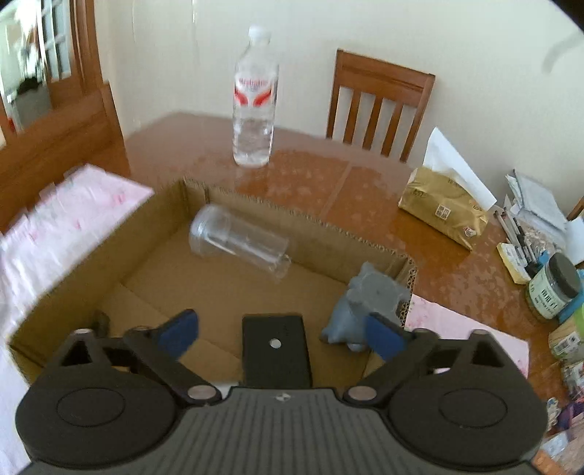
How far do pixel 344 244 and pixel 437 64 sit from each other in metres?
0.995

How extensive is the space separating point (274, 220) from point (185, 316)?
15.1 cm

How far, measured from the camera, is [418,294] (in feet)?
0.909

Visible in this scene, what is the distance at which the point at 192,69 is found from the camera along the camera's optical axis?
1.137m

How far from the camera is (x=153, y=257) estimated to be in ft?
0.883

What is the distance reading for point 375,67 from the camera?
0.801 metres

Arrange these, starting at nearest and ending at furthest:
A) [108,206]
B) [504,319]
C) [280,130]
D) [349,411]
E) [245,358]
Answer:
[349,411]
[245,358]
[504,319]
[108,206]
[280,130]

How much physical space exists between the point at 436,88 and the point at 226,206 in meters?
1.014

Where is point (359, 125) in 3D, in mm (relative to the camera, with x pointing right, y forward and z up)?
(308, 998, 513)

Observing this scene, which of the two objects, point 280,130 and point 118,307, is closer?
point 118,307

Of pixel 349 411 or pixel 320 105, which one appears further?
pixel 320 105

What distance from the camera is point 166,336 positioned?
98 mm

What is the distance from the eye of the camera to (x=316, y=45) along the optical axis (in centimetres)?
86.5

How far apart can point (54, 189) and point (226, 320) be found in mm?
437

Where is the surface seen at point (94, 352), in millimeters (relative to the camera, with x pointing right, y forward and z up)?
(-59, 65, -32)

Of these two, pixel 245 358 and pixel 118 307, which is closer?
pixel 245 358

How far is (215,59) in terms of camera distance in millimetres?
1053

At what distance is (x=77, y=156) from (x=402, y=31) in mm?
1109

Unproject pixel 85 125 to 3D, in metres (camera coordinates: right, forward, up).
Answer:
(-0.437, 0.432, 0.276)

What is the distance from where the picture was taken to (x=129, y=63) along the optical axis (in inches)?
47.95

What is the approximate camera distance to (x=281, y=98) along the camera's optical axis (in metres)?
1.094

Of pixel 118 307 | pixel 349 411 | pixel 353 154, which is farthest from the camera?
pixel 353 154

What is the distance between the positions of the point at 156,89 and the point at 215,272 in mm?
1600
